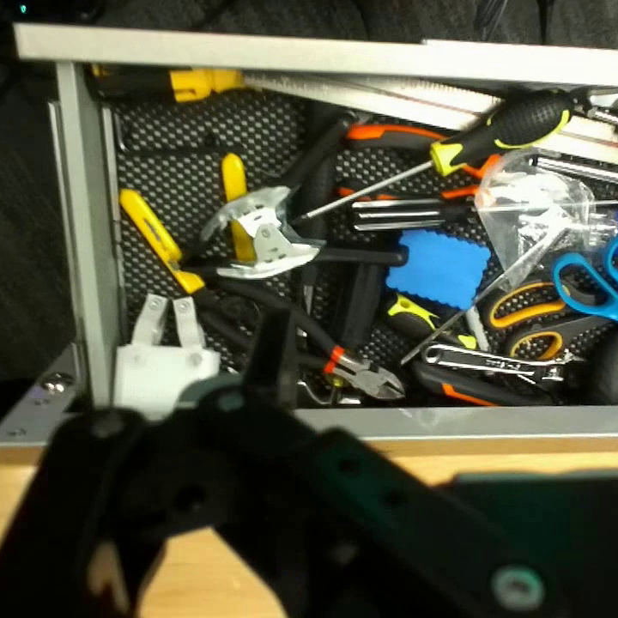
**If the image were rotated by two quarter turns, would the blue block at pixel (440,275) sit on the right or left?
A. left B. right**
A

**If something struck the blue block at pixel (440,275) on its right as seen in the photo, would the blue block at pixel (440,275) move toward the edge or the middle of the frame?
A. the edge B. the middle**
B

